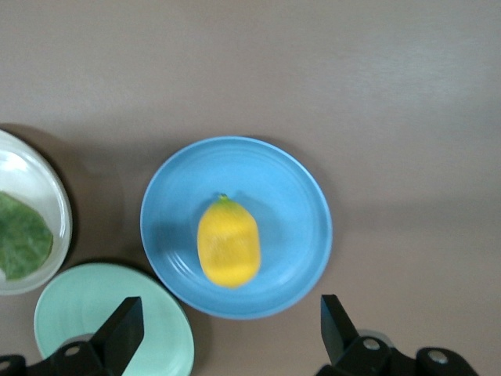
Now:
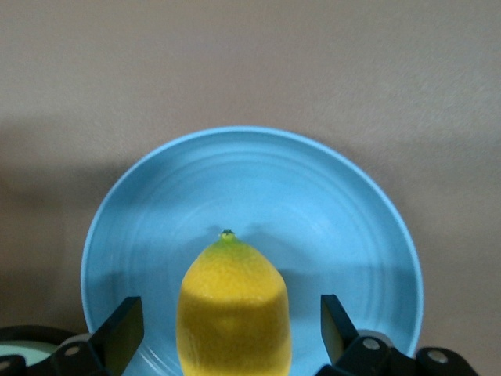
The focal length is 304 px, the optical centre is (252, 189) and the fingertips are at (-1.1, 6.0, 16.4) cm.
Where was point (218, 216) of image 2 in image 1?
[218, 186]
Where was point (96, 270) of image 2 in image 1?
[148, 219]
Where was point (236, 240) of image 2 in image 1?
[229, 200]
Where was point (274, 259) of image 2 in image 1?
[250, 211]
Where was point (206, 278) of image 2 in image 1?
[212, 218]
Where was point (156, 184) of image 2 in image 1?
[182, 167]
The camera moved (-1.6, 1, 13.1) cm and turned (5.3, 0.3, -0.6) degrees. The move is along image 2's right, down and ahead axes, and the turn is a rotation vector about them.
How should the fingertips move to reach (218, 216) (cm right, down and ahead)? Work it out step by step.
Same point in image 1: (218, 186)
Lens distortion: small
Without the rotation = (218, 186) rotated by (-5.3, -0.3, 0.6) degrees = (216, 214)
Parallax in x = 216 − 218 = -2 px, too small to triangulate
Depth by eye ≈ 18.7 cm
Right of the camera = (x − centre x) × depth ÷ focal length = (218 − 252) × 18.7 ÷ 304 = -2.1 cm
Down from the camera = (y − centre y) × depth ÷ focal length = (216 − 189) × 18.7 ÷ 304 = 1.7 cm
From the fingertips = (right, down, depth) − fingertips = (-2.1, 1.7, 18.7) − (-1.1, 6.0, 16.4) = (-1.0, -4.3, 2.3) cm
Between the fingers? no
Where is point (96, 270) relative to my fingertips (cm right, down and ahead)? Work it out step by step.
Same point in image 1: (148, 219)
Lens distortion: small
Without the rotation = (148, 219) rotated by (-5.3, -0.3, 0.6) degrees = (144, 247)
Parallax in x = 144 − 96 = 48 px
Pixels from centre = 144 − 252 = -108 px
Depth = (focal length × move right − pixels from centre × move ahead) ÷ parallax = (304 × (-1.6) − (-108) × 13.1) ÷ 48 = (-486.4 − (-1414.8)) ÷ 48 = 928.4 ÷ 48 = 19.3 cm
Right of the camera = (x − centre x) × depth ÷ focal length = (96 − 252) × 19.3 ÷ 304 = -9.9 cm
Down from the camera = (y − centre y) × depth ÷ focal length = (270 − 189) × 19.3 ÷ 304 = 5.1 cm
From the fingertips = (right, down, depth) − fingertips = (-9.9, 5.1, 19.3) − (-1.1, 6.0, 16.4) = (-8.8, -0.9, 2.9) cm
Between the fingers? no
